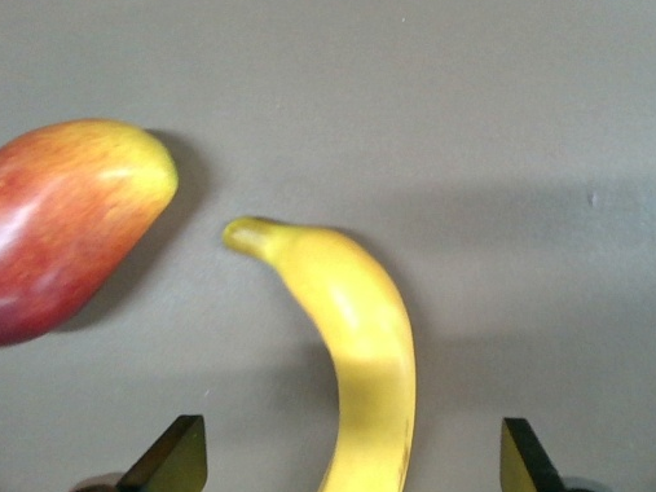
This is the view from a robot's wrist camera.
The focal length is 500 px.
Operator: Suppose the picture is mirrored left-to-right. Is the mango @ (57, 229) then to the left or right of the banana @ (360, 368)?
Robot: right
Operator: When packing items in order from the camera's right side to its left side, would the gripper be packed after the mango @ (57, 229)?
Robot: no
